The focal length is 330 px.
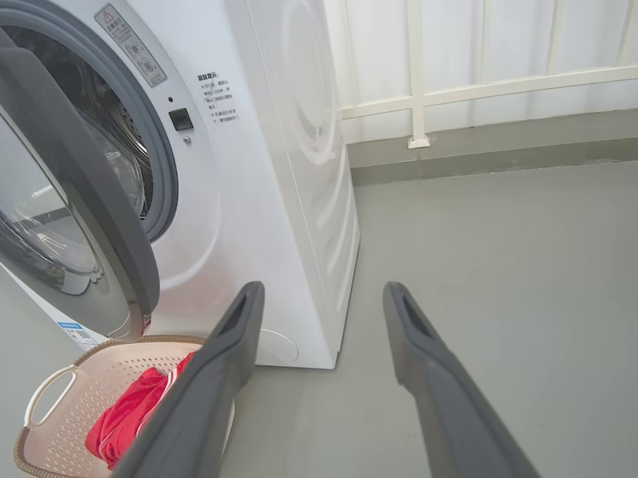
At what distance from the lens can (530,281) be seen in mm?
598

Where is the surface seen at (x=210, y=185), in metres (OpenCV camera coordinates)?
(-0.125, -0.062, 0.376)

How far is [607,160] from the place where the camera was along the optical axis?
2.817 ft

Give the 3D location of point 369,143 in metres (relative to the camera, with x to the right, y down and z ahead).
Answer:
(0.174, -0.321, 1.088)

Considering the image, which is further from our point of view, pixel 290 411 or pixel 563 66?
pixel 563 66

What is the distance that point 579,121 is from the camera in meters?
0.940

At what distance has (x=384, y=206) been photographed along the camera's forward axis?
92.1 centimetres

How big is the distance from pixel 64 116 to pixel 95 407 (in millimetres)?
519

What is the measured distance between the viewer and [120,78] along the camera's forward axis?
0.321 meters

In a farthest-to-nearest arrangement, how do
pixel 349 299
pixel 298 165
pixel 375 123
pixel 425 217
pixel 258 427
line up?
pixel 375 123, pixel 425 217, pixel 349 299, pixel 258 427, pixel 298 165

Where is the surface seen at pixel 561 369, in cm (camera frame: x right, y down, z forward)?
(34.6, 18.6, 45.7)

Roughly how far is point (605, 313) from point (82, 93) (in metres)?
0.788

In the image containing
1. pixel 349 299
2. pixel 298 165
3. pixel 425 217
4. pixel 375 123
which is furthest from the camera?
pixel 375 123

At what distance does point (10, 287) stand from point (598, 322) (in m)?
1.585

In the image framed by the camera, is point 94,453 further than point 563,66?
No

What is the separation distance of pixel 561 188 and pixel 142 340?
3.263 ft

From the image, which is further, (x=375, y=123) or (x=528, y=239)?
(x=375, y=123)

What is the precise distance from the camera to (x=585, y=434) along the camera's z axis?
1.265 ft

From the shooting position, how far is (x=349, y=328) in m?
0.596

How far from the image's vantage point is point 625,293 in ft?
1.742

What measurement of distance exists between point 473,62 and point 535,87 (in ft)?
0.603

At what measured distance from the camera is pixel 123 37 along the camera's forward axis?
0.299 metres

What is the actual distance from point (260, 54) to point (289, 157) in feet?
0.348
